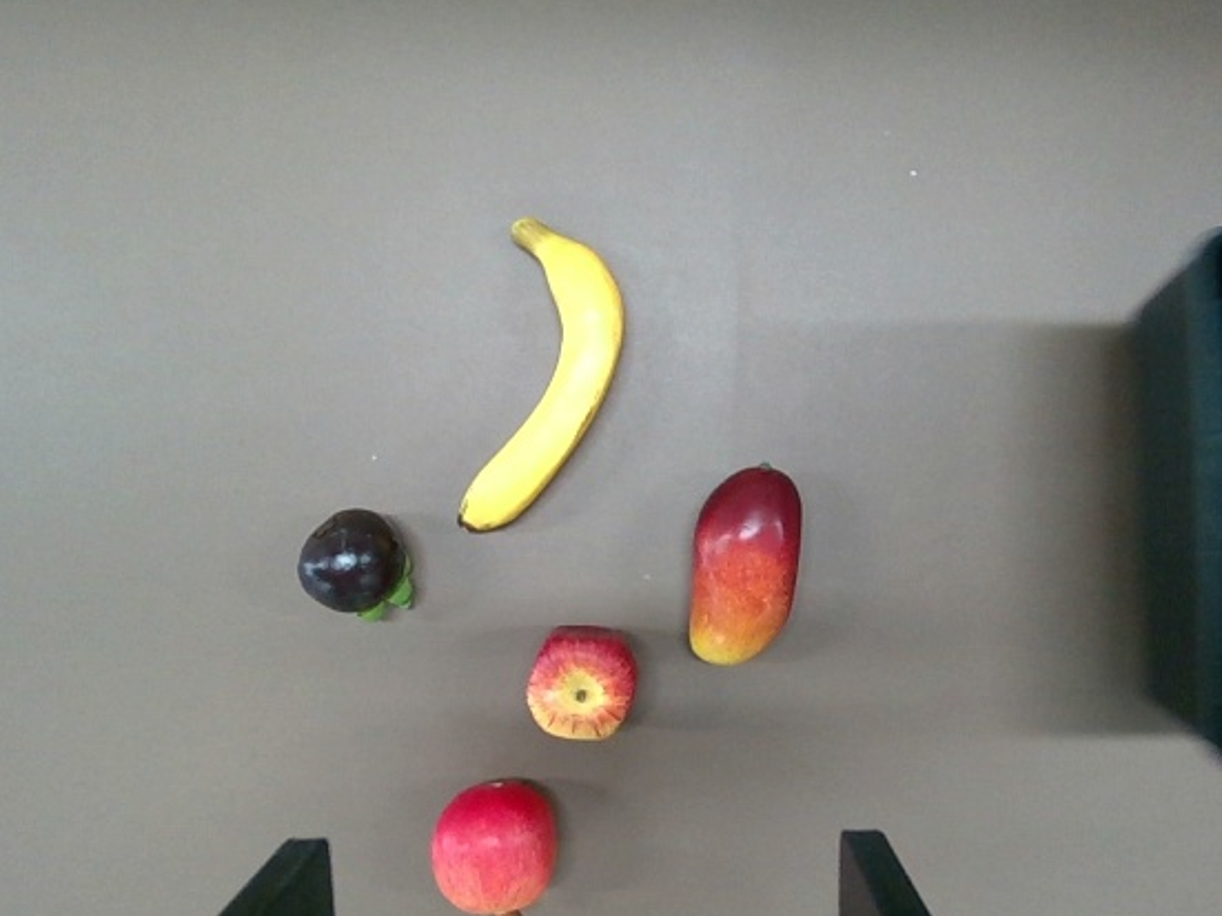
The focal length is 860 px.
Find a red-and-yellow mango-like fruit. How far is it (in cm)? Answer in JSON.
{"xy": [750, 520], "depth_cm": 49.1}
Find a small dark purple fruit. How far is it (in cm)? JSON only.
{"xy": [355, 564], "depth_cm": 49.8}
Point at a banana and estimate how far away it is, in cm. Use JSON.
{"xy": [537, 451], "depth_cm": 50.9}
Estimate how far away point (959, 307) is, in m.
0.53
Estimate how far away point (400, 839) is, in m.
0.57
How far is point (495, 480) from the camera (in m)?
0.51
